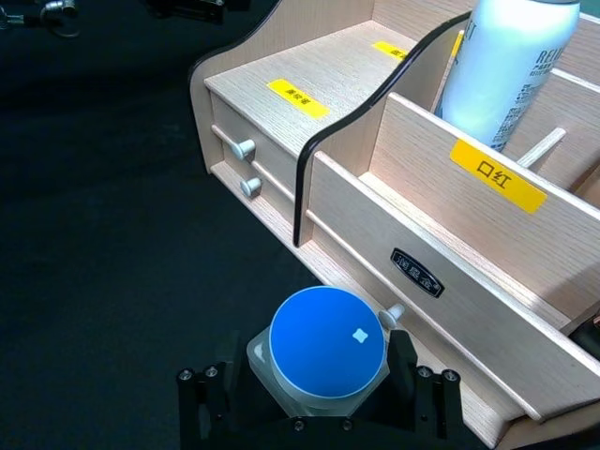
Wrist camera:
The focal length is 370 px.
I need the width of the round blue lid. Roughly is fine. Tell me briefly. Measured across, the round blue lid comes to 5 centimeters.
